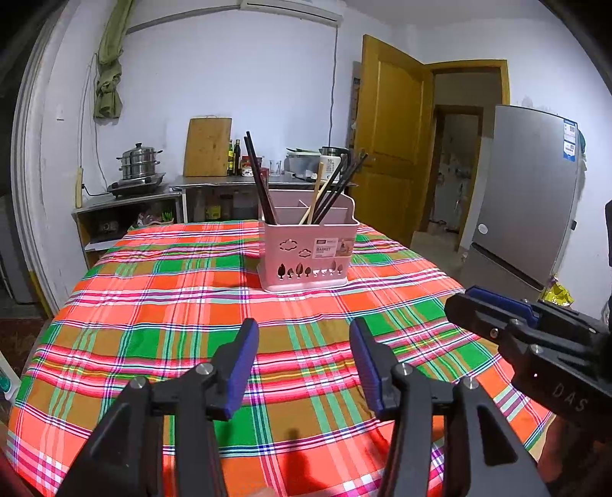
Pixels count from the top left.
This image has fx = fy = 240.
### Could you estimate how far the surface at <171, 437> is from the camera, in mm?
It's about 137 mm away.

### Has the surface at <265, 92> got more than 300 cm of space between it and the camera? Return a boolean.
false

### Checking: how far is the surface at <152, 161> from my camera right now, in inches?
Around 44.2 in.

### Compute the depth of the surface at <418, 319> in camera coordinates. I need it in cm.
It's 31.6 cm away.

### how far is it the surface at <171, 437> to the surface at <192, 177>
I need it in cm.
Roughly 162.5 cm.

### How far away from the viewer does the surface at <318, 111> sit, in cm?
About 160.7 cm.

